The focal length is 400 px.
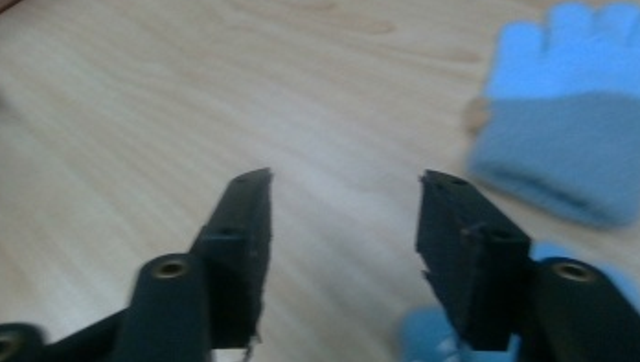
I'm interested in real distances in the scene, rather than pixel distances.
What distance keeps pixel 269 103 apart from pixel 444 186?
0.432 ft

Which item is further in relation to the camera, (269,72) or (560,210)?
(269,72)

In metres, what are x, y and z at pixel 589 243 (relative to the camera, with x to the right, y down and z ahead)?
(0.097, 0.023, 0.147)

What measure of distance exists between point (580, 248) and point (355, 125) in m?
0.10

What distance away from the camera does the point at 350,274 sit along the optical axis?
0.15 metres

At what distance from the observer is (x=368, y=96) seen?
0.20 metres

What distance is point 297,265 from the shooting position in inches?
6.13

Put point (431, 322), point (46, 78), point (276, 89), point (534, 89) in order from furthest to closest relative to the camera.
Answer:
point (46, 78) → point (276, 89) → point (534, 89) → point (431, 322)

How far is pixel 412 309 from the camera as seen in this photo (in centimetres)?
14.2

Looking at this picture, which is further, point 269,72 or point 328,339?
point 269,72

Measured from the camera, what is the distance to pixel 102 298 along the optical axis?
15.8 cm

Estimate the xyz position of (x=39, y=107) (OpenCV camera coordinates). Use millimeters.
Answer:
(-163, -43, 226)

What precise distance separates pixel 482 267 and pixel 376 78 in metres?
0.15

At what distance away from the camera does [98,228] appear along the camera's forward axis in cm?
17.6

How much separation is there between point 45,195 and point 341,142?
0.15 metres

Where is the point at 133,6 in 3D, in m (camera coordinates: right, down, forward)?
(-0.128, -0.120, 0.270)

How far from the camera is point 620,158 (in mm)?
147

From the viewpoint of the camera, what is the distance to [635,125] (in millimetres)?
155

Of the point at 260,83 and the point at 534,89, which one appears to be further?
the point at 260,83

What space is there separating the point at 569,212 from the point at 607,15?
4.57 inches

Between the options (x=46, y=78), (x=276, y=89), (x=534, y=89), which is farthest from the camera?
(x=46, y=78)

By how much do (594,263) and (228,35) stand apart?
8.44 inches

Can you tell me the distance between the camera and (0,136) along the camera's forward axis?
0.710 feet
